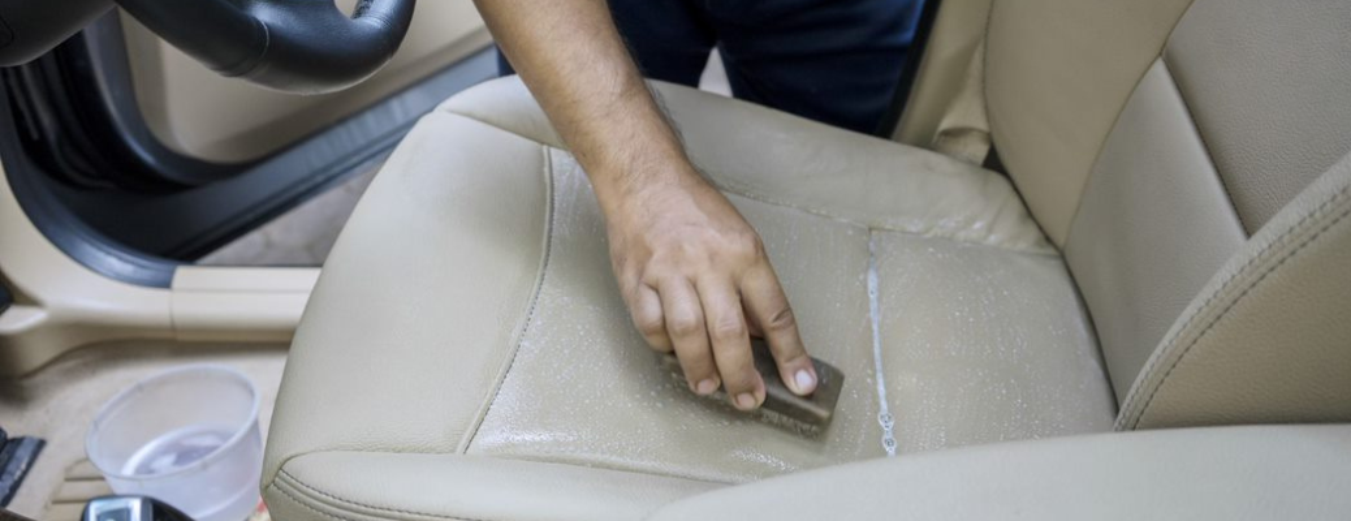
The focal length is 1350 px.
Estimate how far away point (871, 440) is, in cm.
75.5
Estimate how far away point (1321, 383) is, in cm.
57.7
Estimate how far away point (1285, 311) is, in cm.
56.2
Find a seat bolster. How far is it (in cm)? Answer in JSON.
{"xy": [807, 164], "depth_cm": 92.1}
